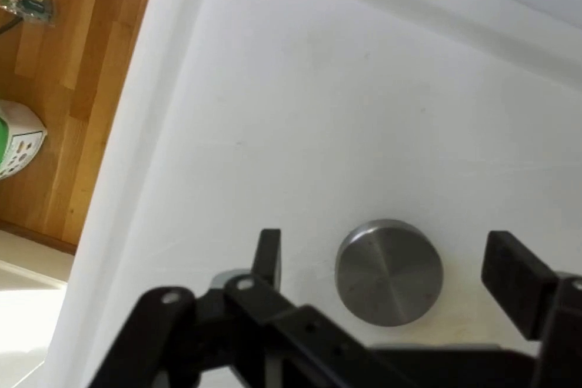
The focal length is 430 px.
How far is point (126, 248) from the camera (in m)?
0.20
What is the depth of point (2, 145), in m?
1.02
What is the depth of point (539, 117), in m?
0.18
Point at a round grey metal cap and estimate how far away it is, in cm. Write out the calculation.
Position in the image: (389, 274)
Edge pixels: (335, 273), (443, 273)
Size in the image = 443 - 335 = 108 px
Real size ≈ 4.4 cm
Distance from the camera = focal length * real size / size in the image = 430 * 4.4 / 108 = 17.5 cm
